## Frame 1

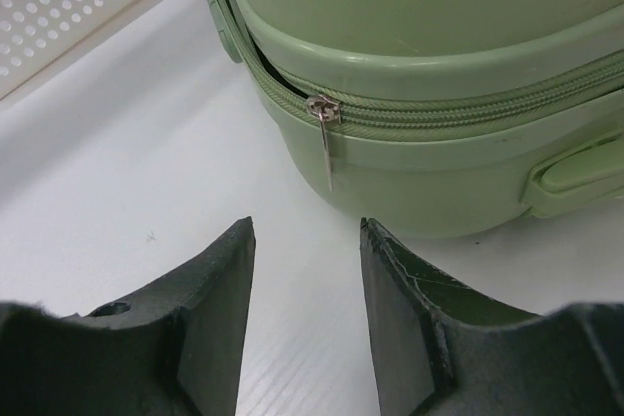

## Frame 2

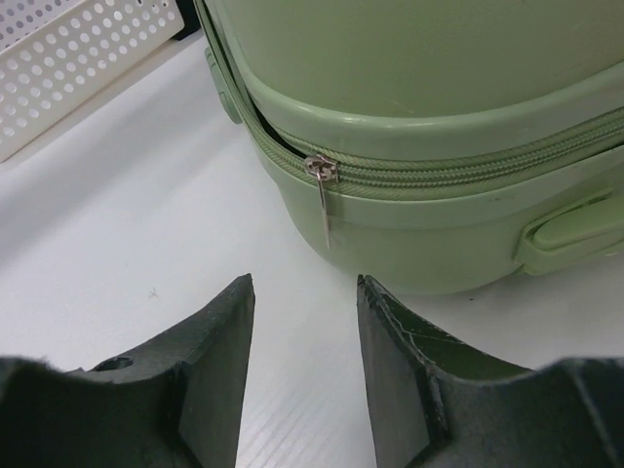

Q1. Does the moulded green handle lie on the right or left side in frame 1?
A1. right

